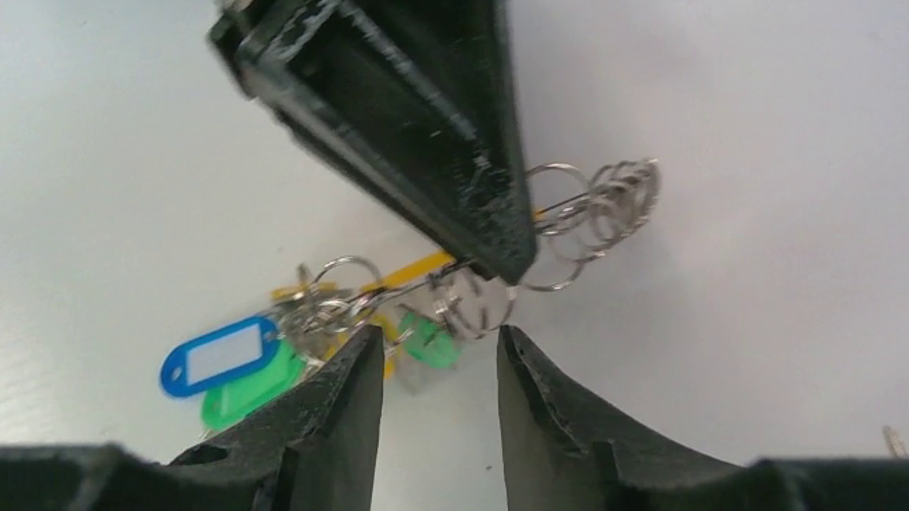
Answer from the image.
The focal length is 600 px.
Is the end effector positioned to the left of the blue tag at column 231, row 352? No.
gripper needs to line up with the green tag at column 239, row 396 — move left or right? Left.
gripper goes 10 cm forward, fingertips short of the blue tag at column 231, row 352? No.
